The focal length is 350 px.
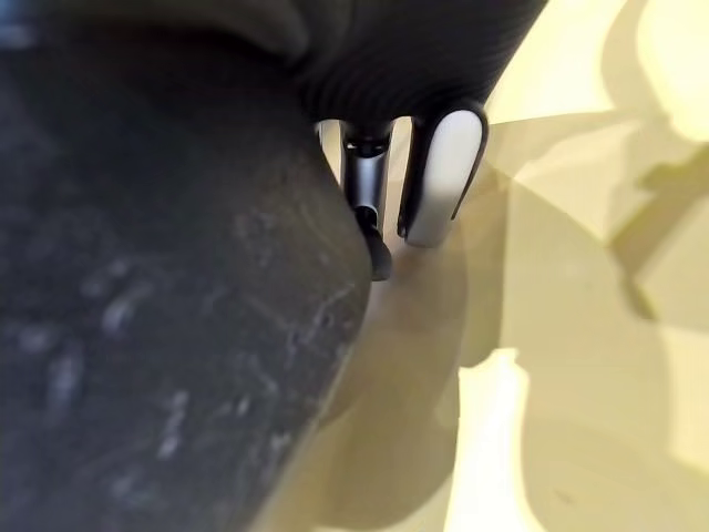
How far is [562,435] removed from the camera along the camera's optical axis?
0.317 feet

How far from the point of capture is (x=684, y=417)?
84mm

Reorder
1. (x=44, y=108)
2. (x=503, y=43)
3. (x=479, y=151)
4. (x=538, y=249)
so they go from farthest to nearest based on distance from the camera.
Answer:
1. (x=538, y=249)
2. (x=479, y=151)
3. (x=503, y=43)
4. (x=44, y=108)

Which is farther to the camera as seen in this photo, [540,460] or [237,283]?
[540,460]

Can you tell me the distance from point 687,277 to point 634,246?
0.61 inches

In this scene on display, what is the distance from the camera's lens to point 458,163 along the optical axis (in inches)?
3.58

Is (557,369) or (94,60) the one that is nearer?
(94,60)

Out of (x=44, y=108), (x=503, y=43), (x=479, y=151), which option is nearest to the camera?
(x=44, y=108)

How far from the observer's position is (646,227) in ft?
0.35

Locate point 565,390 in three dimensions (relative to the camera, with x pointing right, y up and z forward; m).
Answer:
(0.065, -0.031, 0.101)

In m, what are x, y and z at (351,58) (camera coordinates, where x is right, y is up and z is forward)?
(0.002, 0.039, 0.062)

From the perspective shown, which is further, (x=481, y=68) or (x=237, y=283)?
(x=481, y=68)

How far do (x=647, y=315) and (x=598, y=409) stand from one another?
0.03 meters

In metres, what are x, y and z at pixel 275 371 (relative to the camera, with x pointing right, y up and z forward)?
(-0.009, -0.013, 0.053)

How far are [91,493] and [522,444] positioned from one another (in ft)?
0.34

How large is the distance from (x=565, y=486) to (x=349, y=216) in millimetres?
90

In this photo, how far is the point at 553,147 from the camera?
0.13 m

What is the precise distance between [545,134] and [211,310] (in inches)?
5.68

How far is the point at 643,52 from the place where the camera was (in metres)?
0.13

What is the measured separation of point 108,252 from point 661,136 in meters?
0.16

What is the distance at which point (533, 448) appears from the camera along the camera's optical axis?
99mm

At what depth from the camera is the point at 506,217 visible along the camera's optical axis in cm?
12.9

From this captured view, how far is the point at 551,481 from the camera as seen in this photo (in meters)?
0.09
